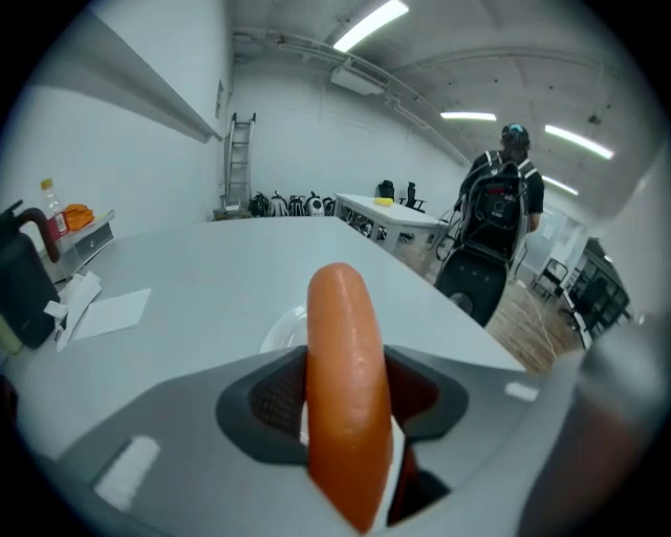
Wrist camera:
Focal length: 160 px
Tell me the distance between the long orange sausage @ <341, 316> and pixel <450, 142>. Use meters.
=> About 5.83 meters.
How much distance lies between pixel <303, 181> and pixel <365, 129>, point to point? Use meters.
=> About 1.86 meters.
